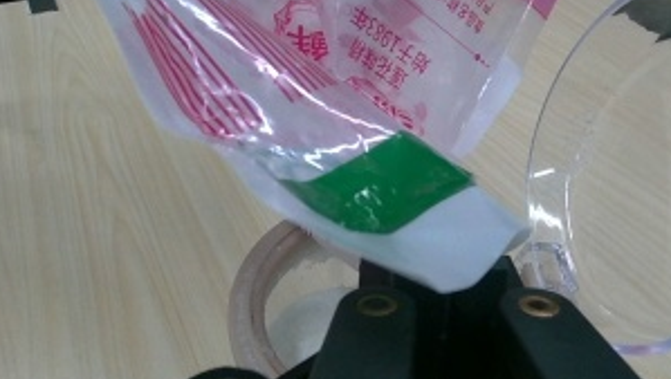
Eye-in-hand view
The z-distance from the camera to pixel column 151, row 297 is 25 cm.
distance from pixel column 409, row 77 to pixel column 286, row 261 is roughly 7 cm
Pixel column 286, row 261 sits 15 cm from the camera.
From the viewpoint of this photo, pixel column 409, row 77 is 15 cm away.
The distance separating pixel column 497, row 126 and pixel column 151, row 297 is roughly 25 cm.
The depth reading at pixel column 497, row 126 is 34 cm.
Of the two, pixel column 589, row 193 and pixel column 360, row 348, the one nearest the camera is pixel column 360, row 348.
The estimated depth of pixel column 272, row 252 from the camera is 15 cm.
